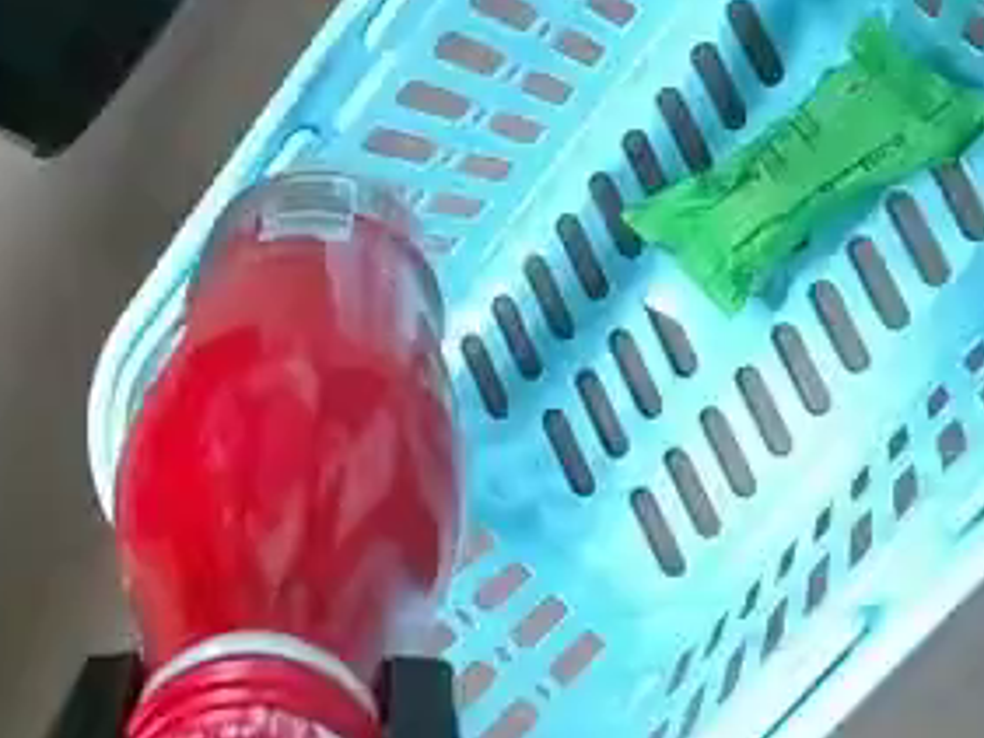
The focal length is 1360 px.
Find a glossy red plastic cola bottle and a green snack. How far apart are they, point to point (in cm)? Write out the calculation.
Glossy red plastic cola bottle: pixel (288, 459), depth ≈ 16.8 cm
Green snack: pixel (880, 117), depth ≈ 47.1 cm
Offset across the image ≈ 20.6 cm
Depth offset = 47.1 - 16.8 = 30.3 cm
Distance = √(offset across the image² + depth offset²) = √(20.6² + 30.3²) = 36.6 cm
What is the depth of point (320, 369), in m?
0.181
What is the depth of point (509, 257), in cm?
56.8
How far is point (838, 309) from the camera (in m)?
0.515
